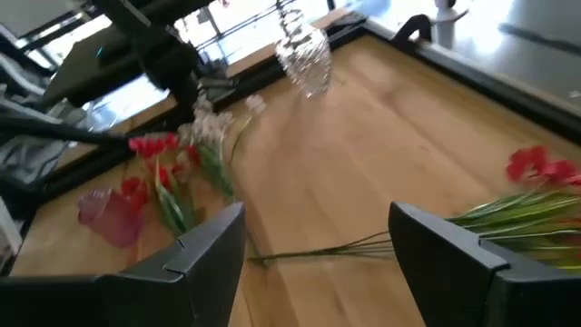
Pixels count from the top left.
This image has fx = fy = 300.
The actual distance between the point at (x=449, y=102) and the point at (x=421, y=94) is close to 4.1 cm.
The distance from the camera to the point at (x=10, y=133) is 47.1 cm.
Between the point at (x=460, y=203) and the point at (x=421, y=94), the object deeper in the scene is the point at (x=421, y=94).
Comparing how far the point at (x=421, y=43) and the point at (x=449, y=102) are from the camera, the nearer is the point at (x=449, y=102).
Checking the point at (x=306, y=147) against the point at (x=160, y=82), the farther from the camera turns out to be the point at (x=160, y=82).
